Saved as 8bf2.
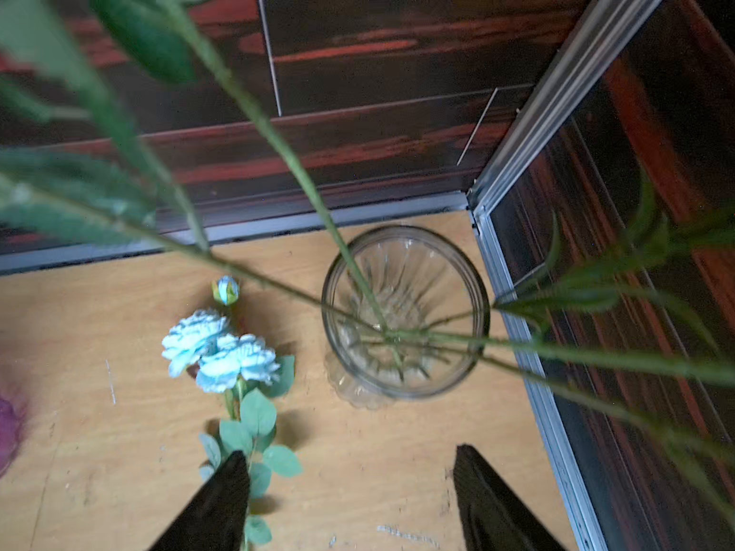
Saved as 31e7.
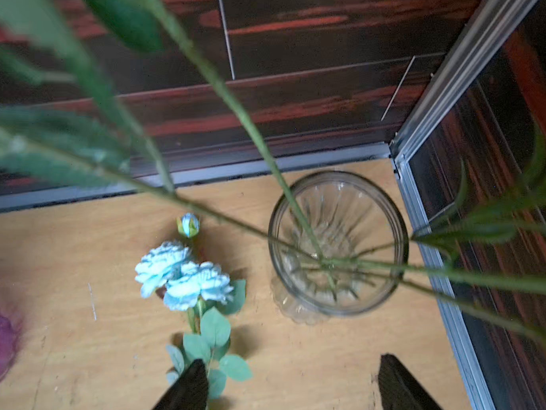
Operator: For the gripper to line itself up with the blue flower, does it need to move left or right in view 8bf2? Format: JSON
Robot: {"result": "left"}
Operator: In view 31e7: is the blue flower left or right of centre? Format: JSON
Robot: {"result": "left"}
